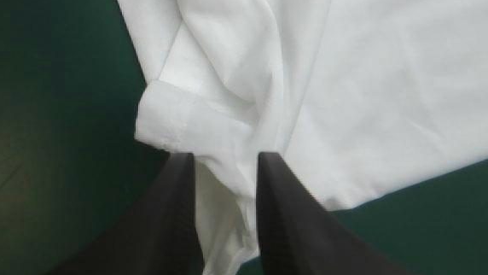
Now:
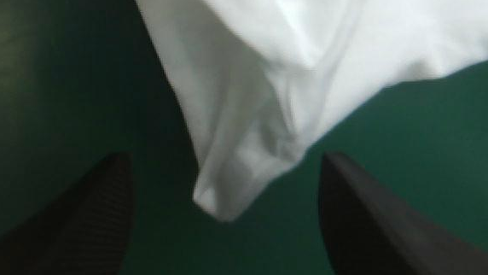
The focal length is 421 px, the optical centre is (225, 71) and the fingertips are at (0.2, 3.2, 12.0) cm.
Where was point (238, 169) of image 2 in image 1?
[225, 257]
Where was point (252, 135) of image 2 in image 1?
[232, 236]
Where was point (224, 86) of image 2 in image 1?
[220, 213]
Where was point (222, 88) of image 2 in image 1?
[219, 215]
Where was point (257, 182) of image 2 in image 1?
[234, 263]
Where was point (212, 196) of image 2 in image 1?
out of view
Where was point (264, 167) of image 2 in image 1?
[238, 254]
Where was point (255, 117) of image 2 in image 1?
[234, 227]
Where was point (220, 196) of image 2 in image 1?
out of view
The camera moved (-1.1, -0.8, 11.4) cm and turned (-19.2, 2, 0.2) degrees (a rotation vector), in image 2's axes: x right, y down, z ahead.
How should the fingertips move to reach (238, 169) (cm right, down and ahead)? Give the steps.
Match in image 1: (225, 257)
Lens distortion: small
Corrected for the turn = (225, 257) rotated by (19.2, -2, -0.2) degrees = (211, 105)
Parallax in y = 105 - 169 = -64 px
Pixels from centre = 105 - 71 = 34 px
Depth = (focal length * move down - pixels from centre * move ahead) / parallax = (421 * (-0.8) - 34 * 11.4) / (-64) = (-336.8 - 387.6) / (-64) = -724.4 / (-64) = 11.3 cm
Right of the camera = (x - centre x) * depth / focal length = (238 - 225) * 11.3 / 421 = 0.3 cm
Down from the camera = (y - centre y) * depth / focal length = (169 - 71) * 11.3 / 421 = 2.6 cm
Offset = (right, down, depth) - fingertips = (0.3, 2.6, 11.3) - (0.2, 3.2, 12.0) = (0.1, -0.6, -0.7) cm
If I closed now, would that point be between the fingertips? yes
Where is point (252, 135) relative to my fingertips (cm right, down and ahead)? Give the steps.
Match in image 1: (232, 236)
Lens distortion: small
Corrected for the turn = (232, 236) rotated by (19.2, -2, -0.2) degrees = (217, 87)
Parallax in y = 87 - 135 = -48 px
Pixels from centre = 87 - 71 = 16 px
Depth = (focal length * move down - pixels from centre * move ahead) / parallax = (421 * (-0.8) - 16 * 11.4) / (-48) = (-336.8 - 182.4) / (-48) = -519.2 / (-48) = 10.8 cm
Right of the camera = (x - centre x) * depth / focal length = (252 - 225) * 10.8 / 421 = 0.7 cm
Down from the camera = (y - centre y) * depth / focal length = (135 - 71) * 10.8 / 421 = 1.6 cm
Offset = (right, down, depth) - fingertips = (0.7, 1.6, 10.8) - (0.2, 3.2, 12.0) = (0.5, -1.6, -1.2) cm
If I closed now, would that point be between the fingertips? no
